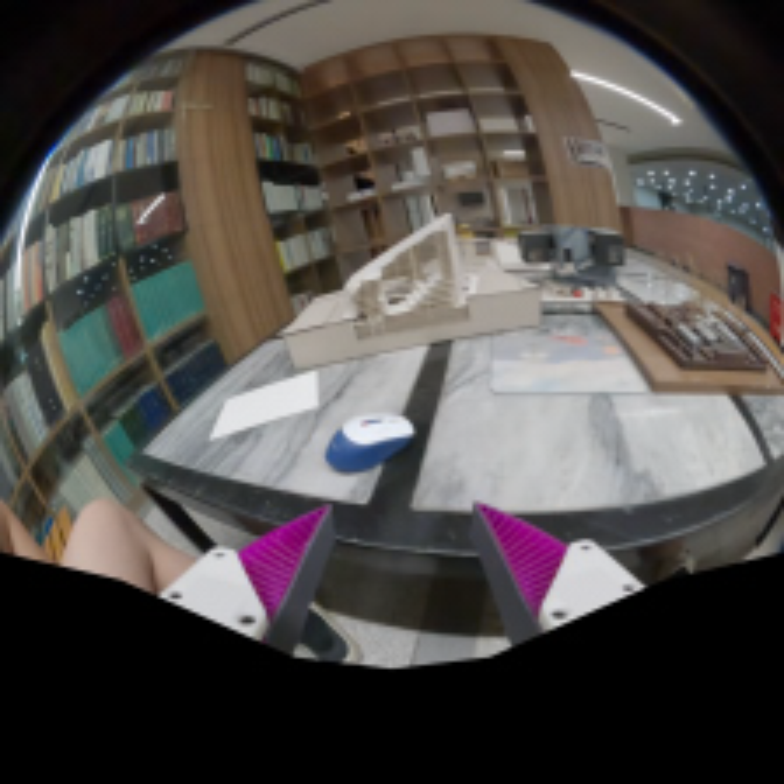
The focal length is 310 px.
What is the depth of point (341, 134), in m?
2.405
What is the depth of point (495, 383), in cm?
44.6
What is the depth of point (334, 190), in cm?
270.4
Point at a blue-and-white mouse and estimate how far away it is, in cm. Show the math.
Pixel: (372, 435)
Opposite edges: (327, 460), (408, 420)
Span in pixels = sqrt((408 - 327)^2 + (460 - 420)^2) = 90 px
Physical span: about 10.8 cm
Distance = focal length * physical span / span in pixels = 310 * 10.8 / 90 = 37.2 cm
